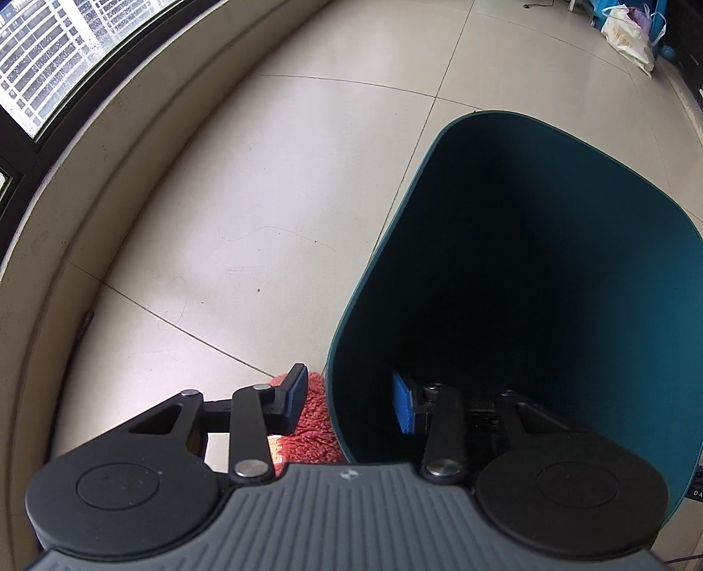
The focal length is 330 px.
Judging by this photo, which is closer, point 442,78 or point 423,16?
point 442,78

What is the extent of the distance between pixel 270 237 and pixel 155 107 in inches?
15.11

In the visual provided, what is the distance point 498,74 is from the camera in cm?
57.6

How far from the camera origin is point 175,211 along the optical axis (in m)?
0.541

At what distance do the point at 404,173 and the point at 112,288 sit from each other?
1.832ft

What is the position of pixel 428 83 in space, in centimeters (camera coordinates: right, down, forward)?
(16.5, -42.5, 57.5)

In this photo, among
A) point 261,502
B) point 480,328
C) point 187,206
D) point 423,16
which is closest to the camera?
point 261,502

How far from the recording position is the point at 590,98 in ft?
1.762

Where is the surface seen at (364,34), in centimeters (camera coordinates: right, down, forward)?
(4.1, -66.3, 67.4)

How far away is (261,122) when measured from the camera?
0.588 meters

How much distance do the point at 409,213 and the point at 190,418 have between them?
0.407ft

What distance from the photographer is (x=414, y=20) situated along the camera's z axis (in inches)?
27.12

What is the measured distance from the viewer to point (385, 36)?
2.171 feet

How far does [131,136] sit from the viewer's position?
481 mm

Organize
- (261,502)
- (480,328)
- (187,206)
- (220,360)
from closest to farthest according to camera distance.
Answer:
(261,502)
(480,328)
(220,360)
(187,206)

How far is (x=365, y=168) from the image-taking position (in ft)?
1.684

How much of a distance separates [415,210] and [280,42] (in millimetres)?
864

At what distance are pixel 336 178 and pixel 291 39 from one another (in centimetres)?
55.1

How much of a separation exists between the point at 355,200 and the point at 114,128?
46.7 centimetres

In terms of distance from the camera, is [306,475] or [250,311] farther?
[250,311]

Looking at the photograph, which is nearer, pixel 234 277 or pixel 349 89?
pixel 234 277

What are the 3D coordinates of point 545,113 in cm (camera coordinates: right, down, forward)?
(40.6, -36.4, 52.2)

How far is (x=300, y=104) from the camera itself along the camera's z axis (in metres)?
0.591
